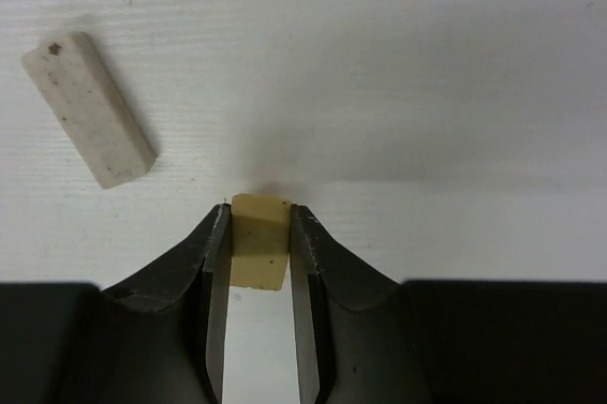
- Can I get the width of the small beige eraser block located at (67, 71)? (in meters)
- 0.023 meters
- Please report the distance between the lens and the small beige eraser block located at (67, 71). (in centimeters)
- 14.2 centimeters
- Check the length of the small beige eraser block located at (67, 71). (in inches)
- 2.2 inches
